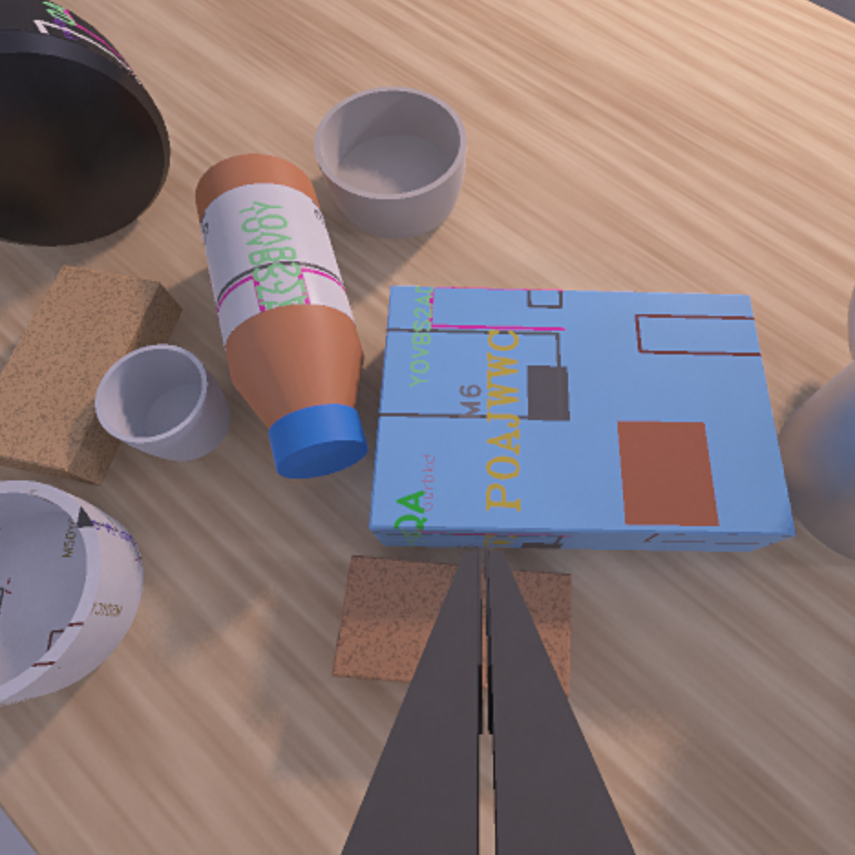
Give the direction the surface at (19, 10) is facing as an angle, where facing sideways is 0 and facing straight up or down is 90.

Approximately 60 deg

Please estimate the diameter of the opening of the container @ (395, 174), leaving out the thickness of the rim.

Approximately 58 millimetres

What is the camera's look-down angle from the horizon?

Approximately 69 deg

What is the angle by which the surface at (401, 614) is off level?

Approximately 0 deg

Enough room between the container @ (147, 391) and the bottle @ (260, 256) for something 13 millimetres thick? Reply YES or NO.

NO

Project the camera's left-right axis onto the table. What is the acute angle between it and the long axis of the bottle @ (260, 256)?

Approximately 73 deg

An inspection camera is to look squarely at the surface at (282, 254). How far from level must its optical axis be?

Approximately 73 deg

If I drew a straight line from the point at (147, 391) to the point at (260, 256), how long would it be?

Approximately 70 millimetres

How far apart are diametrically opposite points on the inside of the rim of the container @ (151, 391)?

Approximately 33 millimetres

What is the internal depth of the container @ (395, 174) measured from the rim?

Approximately 21 millimetres

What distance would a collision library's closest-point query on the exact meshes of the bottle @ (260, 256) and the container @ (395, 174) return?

Approximately 6 millimetres

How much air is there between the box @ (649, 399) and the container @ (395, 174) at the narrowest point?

Approximately 44 millimetres

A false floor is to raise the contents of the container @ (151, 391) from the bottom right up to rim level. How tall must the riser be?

Approximately 25 millimetres

